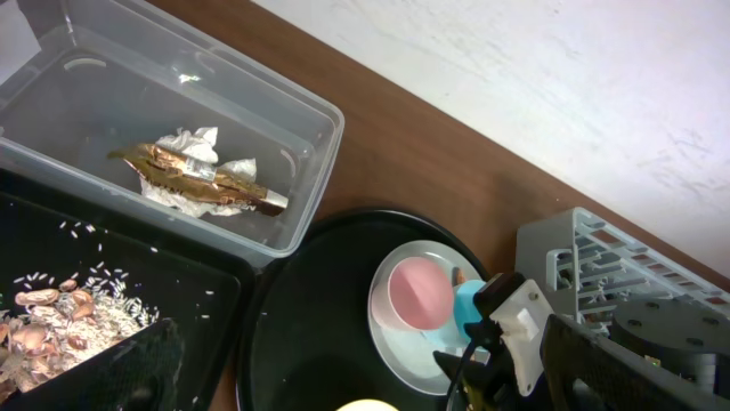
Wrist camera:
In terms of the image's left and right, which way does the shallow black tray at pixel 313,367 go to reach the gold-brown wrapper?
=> left
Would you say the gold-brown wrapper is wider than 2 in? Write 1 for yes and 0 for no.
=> 0
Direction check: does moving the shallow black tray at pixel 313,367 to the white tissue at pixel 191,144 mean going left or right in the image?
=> left
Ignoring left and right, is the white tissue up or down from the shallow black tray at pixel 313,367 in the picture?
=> up
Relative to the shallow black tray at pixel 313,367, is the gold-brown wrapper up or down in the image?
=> up
